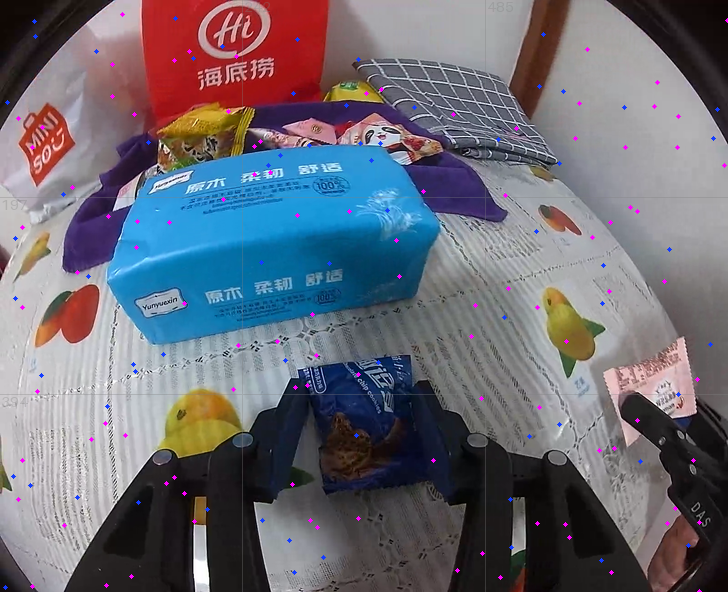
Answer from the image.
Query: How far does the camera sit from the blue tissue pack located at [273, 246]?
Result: 10 cm
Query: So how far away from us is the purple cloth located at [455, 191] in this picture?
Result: 20 cm
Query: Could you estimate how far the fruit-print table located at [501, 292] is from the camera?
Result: 18 cm
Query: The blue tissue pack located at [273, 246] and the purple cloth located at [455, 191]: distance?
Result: 17 cm
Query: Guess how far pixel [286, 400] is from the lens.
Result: 10 cm
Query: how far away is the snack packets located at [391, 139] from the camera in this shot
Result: 19 cm
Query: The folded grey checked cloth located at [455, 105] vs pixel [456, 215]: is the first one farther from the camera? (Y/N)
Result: Y
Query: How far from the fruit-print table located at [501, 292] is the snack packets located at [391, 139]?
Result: 15 cm
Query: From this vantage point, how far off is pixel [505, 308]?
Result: 17 cm
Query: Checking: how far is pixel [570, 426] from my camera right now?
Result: 12 cm
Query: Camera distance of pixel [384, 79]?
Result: 29 cm
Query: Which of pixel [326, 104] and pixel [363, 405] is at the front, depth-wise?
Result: pixel [363, 405]
